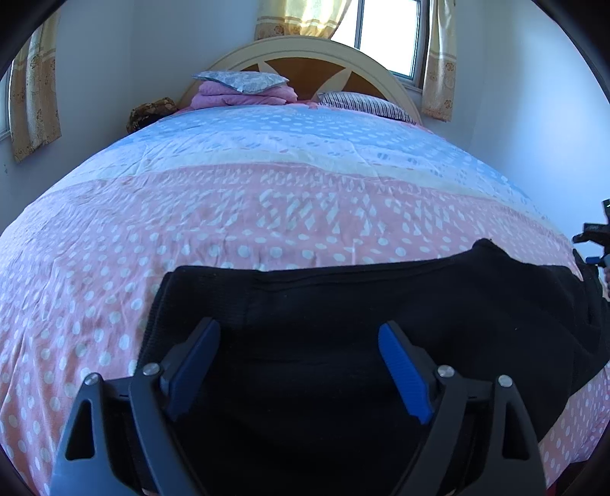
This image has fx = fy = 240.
Input: Any idea how far the spot at (207, 191) is from the striped pillow at (365, 102)?
Output: roughly 142.3 centimetres
Input: What distance is the striped pillow at (365, 102) from the camera at?
Output: roughly 119.4 centimetres
Input: The spot at (207, 191) nearer to the lens than the grey pillow at (244, 89)?
Output: yes
Input: How far do you reckon the grey pillow at (244, 89) is from the spot at (406, 264)?
Output: roughly 122.3 centimetres
Input: Range to the spot at (259, 216)?
Output: roughly 21.8 centimetres
